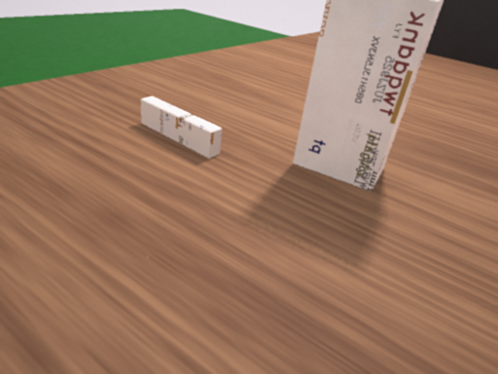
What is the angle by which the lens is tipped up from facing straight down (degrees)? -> 58
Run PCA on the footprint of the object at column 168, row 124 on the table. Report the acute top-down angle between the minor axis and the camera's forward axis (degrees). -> 39
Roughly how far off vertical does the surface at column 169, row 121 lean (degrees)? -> 0
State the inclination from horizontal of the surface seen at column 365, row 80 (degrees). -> 90
